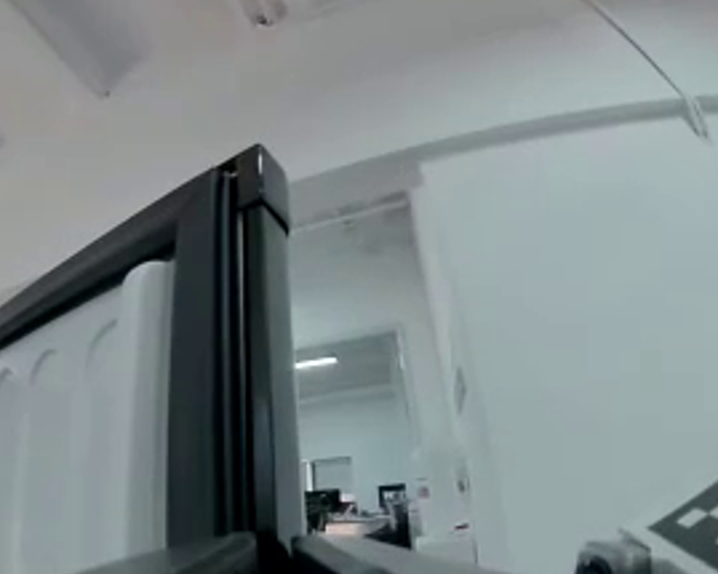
From the camera, how far is the point at x=415, y=174? Reply in plain English.
In this image, the depth of the point at x=415, y=174 is roughly 5.1 ft.
What distance is the point at x=537, y=284 from the camera at? Reply in plain English.
In camera coordinates, the point at x=537, y=284 has a depth of 4.0 ft.
Measured from the camera, is the point at x=417, y=252 farther than the point at x=86, y=126? True or false?
true
